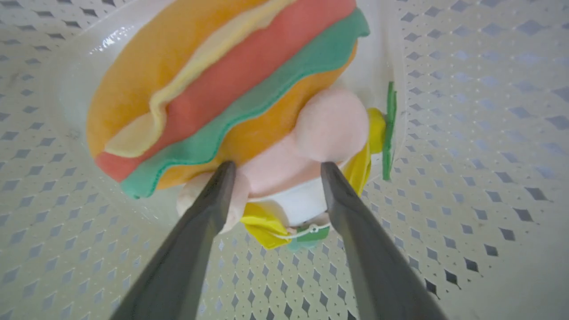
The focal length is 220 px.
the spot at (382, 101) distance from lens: 173 millimetres
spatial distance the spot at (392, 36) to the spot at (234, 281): 221 millimetres
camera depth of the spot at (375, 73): 168 millimetres
